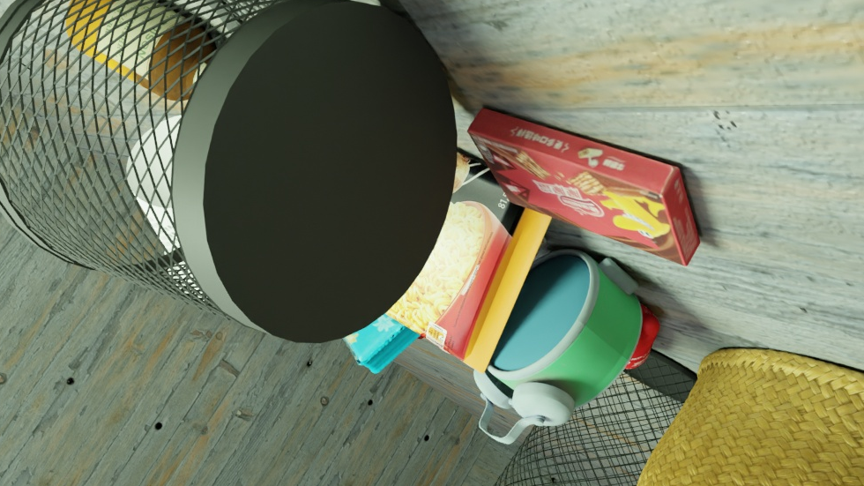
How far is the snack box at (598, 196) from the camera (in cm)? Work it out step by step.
Edges: (470, 137), (695, 219)
Real size ~ 14.6 cm
Size in the image = sqrt((695 - 470)**2 + (219 - 137)**2) = 239 px
Focal length ~ 810 px
Depth = focal length * real size / size in the image = 810 * 14.6 / 239 = 49.5 cm
